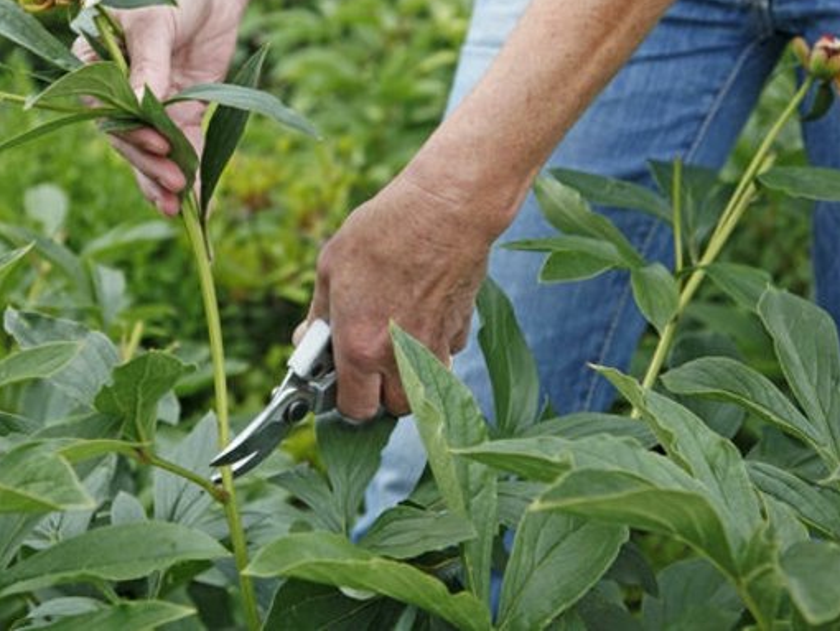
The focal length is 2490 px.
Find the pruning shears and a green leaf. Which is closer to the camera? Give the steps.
Pruning shears: pixel (287, 402), depth ≈ 142.2 cm
Green leaf: pixel (442, 442), depth ≈ 122.9 cm
Compare the depths: 122.9 < 142.2
Answer: green leaf
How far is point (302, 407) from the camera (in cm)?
143.2
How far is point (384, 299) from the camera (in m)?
1.391
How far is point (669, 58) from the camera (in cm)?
173.1
